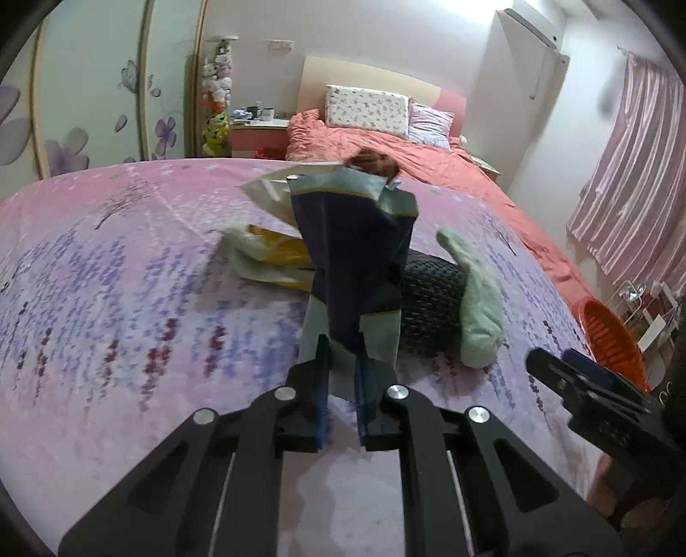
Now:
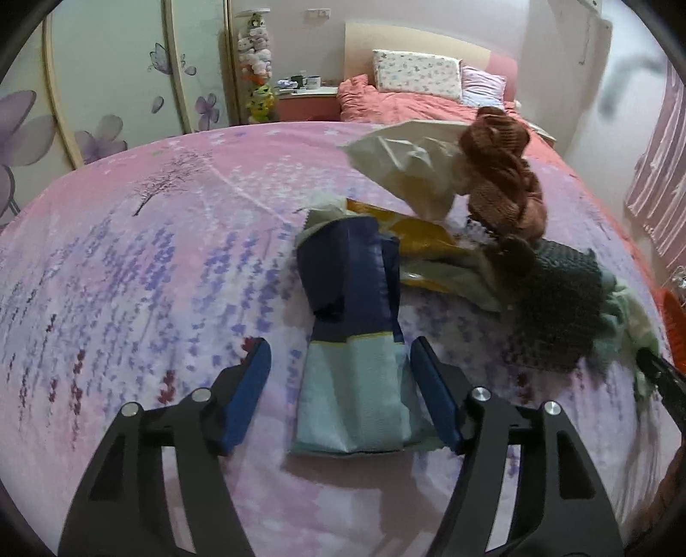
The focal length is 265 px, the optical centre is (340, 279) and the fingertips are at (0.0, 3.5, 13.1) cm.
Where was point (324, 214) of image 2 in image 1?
[228, 235]
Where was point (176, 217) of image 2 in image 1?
[128, 233]
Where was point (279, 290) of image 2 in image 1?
[194, 288]
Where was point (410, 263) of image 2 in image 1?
[286, 270]
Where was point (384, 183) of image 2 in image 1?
[273, 212]
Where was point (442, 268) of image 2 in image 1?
[310, 274]
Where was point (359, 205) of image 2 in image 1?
[257, 229]
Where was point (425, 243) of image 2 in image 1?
[297, 255]
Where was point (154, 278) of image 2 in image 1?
[109, 277]
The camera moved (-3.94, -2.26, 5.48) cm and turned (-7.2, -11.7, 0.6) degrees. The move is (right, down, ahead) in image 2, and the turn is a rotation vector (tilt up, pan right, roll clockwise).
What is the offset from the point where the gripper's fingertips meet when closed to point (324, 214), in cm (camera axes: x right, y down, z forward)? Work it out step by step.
Match in image 1: (228, 235)
Lens distortion: too large to triangulate
Estimated depth ≈ 14.2 cm
Right of the camera = (x - centre x) × depth / focal length = (324 - 340) × 14.2 / 265 = -0.9 cm
Down from the camera = (y - centre y) × depth / focal length = (214 - 279) × 14.2 / 265 = -3.5 cm
Offset = (right, down, depth) - fingertips = (-0.9, -3.5, 14.2) - (0.0, 3.5, 13.1) = (-0.9, -7.0, 1.1) cm
Would closing now pinch that exact spot? no
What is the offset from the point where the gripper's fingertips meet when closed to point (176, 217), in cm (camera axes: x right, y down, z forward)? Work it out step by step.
Match in image 1: (128, 233)
Lens distortion: too large to triangulate
Estimated depth ≈ 19.0 cm
Right of the camera ≈ -14.0 cm
Down from the camera ≈ -5.4 cm
Offset = (right, down, depth) - fingertips = (-14.0, -5.4, 19.0) - (0.0, 3.5, 13.1) = (-14.0, -8.9, 5.9) cm
Would closing now pinch that exact spot? no
